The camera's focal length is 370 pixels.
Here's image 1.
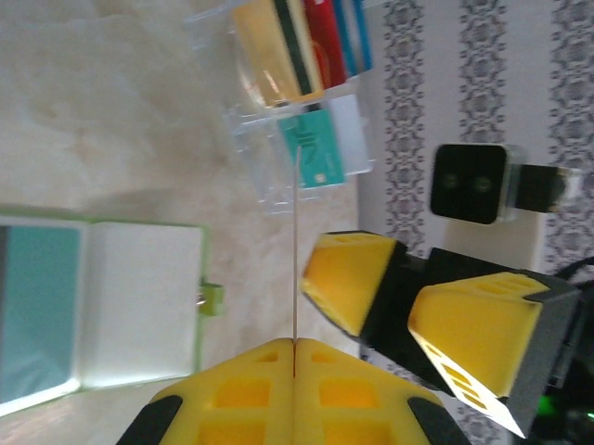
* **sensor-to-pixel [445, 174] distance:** 20.6 centimeters
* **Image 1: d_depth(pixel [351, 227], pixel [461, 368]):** 53.0 centimeters
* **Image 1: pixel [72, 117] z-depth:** 21.0 centimeters
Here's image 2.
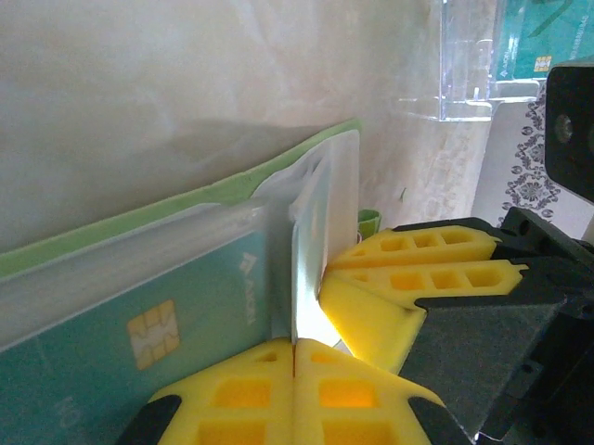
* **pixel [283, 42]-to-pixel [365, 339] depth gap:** 2.4 centimeters
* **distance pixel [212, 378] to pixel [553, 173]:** 13.7 centimeters
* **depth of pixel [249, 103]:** 8.8 centimeters
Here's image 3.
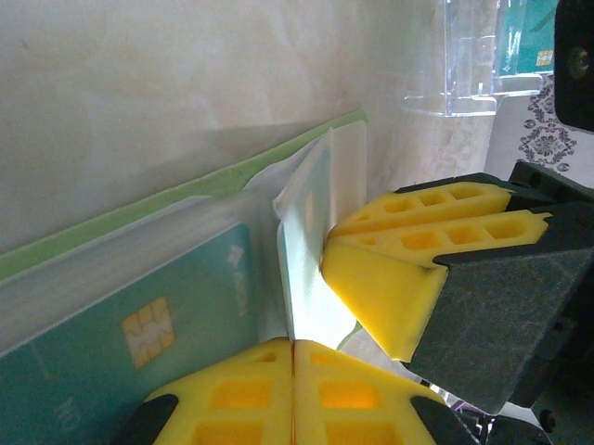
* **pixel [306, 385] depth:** 6.7 centimeters
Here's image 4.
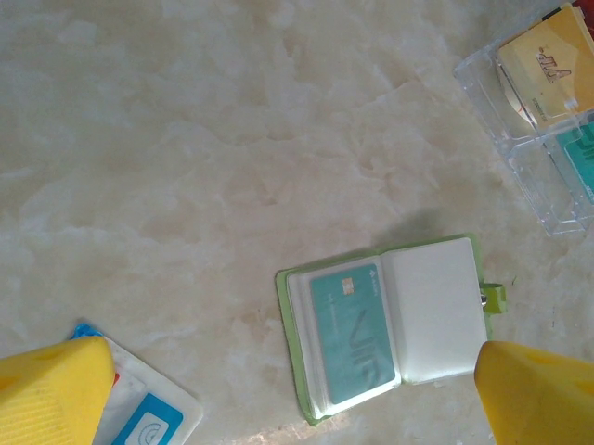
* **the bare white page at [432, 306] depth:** 26.3 centimeters
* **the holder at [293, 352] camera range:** 23.9 centimeters
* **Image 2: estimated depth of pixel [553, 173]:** 13.3 centimeters
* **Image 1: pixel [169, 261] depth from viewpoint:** 22.8 centimeters
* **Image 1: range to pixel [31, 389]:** 18.3 centimeters
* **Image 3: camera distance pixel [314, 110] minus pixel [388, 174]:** -7.0 centimeters
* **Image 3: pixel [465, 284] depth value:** 9.2 centimeters
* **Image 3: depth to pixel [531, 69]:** 24.6 centimeters
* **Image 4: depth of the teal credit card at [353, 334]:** 25.0 centimeters
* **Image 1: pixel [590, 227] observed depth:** 56.6 centimeters
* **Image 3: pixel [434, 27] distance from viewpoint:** 19.2 centimeters
